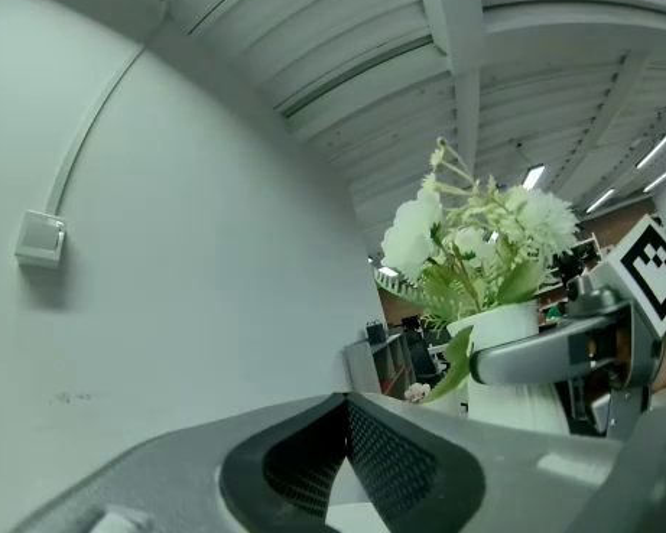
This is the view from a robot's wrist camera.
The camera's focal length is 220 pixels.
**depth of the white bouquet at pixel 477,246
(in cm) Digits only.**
13.7

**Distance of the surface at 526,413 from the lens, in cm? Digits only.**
9.0

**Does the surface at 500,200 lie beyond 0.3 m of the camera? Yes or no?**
No.

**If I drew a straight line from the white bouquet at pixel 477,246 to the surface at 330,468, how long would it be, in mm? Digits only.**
163

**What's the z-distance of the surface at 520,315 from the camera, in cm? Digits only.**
10.8

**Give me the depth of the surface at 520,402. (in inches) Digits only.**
3.7

